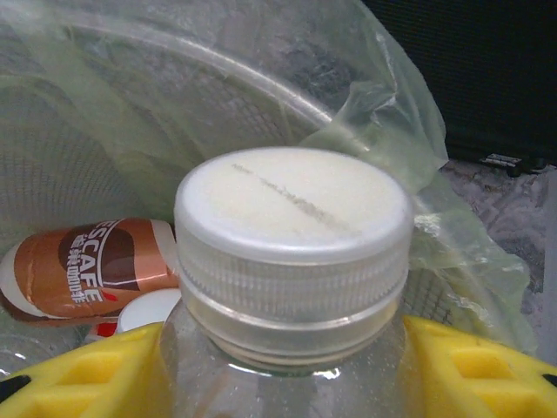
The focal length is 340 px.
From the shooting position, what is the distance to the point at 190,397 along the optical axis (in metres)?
0.066

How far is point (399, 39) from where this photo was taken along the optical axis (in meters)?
0.328

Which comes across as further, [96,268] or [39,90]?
[96,268]

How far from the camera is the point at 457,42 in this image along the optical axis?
33.2 centimetres

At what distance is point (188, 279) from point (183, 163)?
90 millimetres

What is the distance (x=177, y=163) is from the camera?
0.147 meters

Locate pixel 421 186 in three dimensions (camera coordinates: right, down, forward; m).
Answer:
(0.032, -0.005, 0.077)

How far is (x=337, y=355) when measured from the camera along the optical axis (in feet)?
0.208

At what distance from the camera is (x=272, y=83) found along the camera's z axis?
81mm

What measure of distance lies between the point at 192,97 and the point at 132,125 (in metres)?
0.035

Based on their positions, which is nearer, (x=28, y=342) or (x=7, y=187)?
(x=7, y=187)

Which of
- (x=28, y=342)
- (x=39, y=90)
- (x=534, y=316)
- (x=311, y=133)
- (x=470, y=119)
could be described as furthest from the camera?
(x=534, y=316)

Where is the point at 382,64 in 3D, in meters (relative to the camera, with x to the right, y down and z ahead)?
(0.023, -0.033, 0.076)

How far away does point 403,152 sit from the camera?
0.077 meters

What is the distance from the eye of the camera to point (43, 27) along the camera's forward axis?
0.083 metres

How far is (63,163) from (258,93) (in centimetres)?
11.2

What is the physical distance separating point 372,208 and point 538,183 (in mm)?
426
